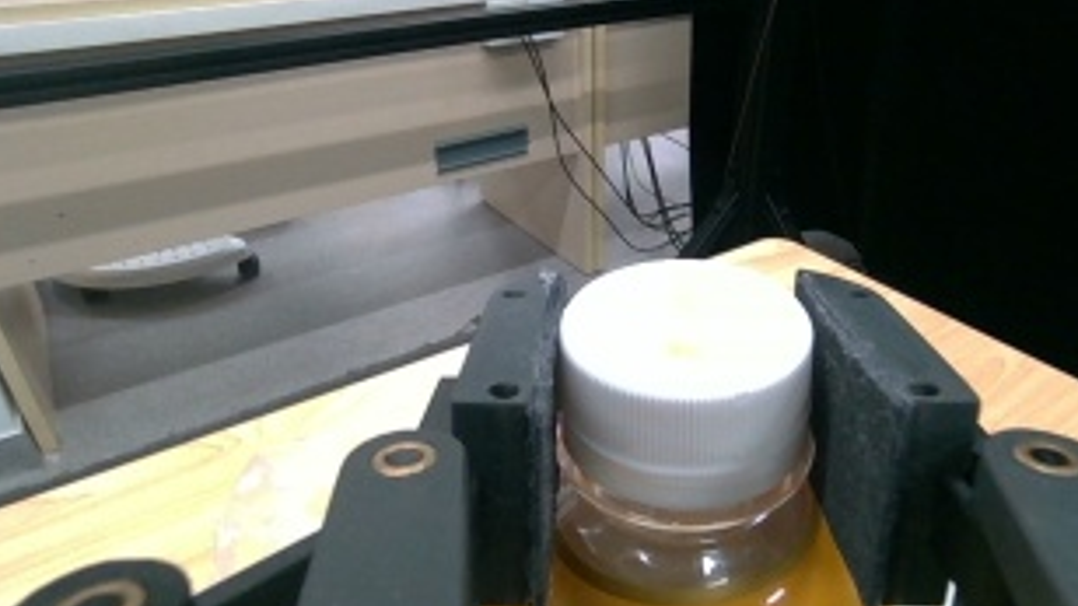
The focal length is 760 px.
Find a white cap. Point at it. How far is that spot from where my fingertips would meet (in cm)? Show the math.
Where the fingertips would meet: at (664, 341), depth ≈ 11.4 cm
White cap: at (687, 334), depth ≈ 9.1 cm
Ahead = object depth − fingertip depth = 9.1 − 11.4 = -2.3 cm
Right of the fingertips ≈ 0.1 cm
Down from the fingertips ≈ -0.2 cm
Distance = √(ahead² + right² + down²) = √((-2.3)² + 0.1² + (-0.2)²) = 2.3 cm
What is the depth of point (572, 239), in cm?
192.0
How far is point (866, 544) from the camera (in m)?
0.08
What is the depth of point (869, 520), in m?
0.08
